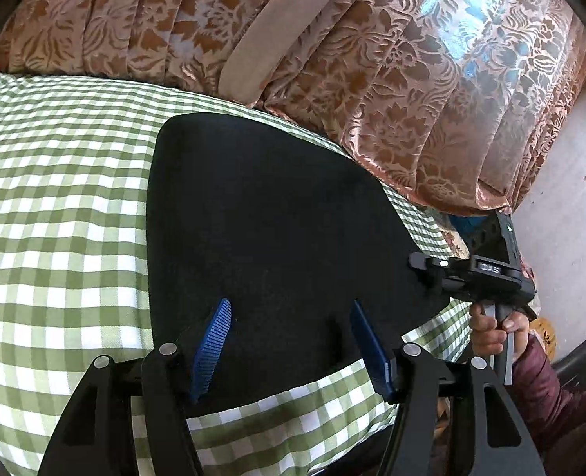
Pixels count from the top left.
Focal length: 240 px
| front-most of the spot at 289,424, the spot at 422,109 | the spot at 289,424 |
| front-most of the spot at 445,372, the spot at 472,310 | the spot at 445,372 |
| front-most of the spot at 127,140, the spot at 89,192 | the spot at 89,192 |
| the spot at 127,140–the spot at 472,310 distance | 46.4 centimeters |
| camera depth of the spot at 268,429 | 12.7 centimeters |
| est. distance the spot at 268,429 to the spot at 445,372 | 12.8 centimeters |
